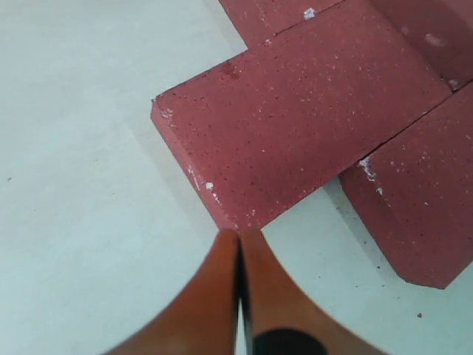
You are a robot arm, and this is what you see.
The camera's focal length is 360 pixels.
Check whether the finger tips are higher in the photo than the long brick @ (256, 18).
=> No
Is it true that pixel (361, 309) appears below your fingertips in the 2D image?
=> Yes
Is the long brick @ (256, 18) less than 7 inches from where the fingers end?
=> No
